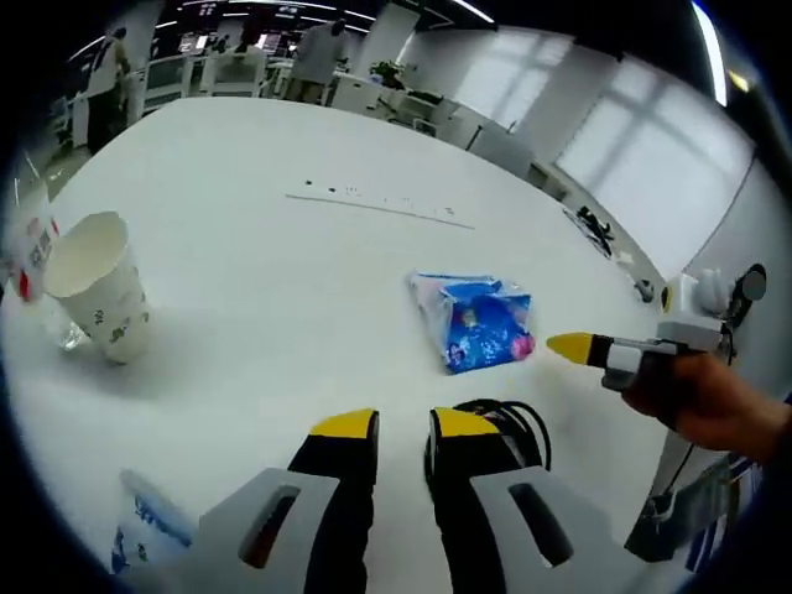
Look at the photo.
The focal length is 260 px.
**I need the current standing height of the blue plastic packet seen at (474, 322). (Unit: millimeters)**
30mm

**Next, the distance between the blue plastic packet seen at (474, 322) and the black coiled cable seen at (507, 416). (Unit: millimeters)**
94mm

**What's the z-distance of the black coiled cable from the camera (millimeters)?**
195mm

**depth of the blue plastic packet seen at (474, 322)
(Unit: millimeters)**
242mm

